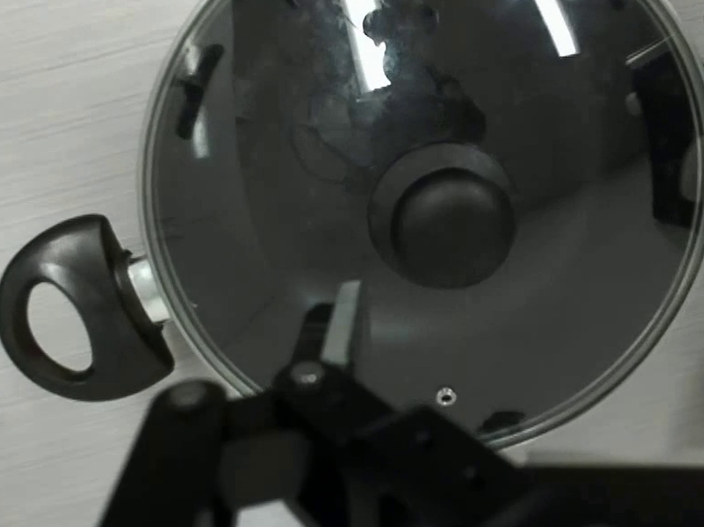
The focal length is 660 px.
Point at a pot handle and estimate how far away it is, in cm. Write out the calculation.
Location: (76, 257)
Edges: (39, 234), (107, 399)
Size in pixels = sqrt((107 - 39)^2 + (399 - 234)^2) = 178 px
Real size ≈ 8.0 cm
Depth = focal length * real size / size in pixels = 660 * 8.0 / 178 = 29.7 cm
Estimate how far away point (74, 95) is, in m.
0.375
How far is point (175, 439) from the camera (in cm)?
9.8
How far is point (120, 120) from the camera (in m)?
0.381
